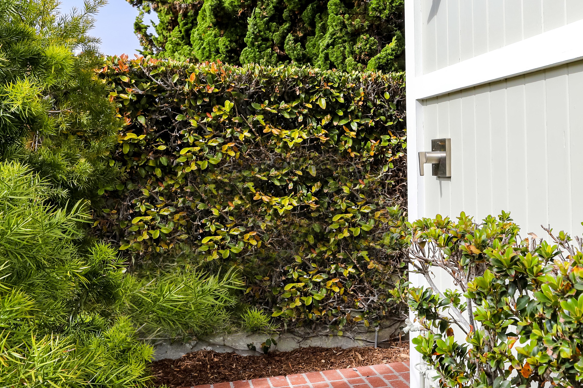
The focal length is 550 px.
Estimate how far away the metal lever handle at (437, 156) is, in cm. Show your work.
Edges: (441, 138), (441, 178)
Real size ≈ 22.6 cm
Size in the image = 178 - 138 = 40 px
Distance from the camera = focal length × real size / size in the image = 550 × 22.6 / 40 = 310.8 cm
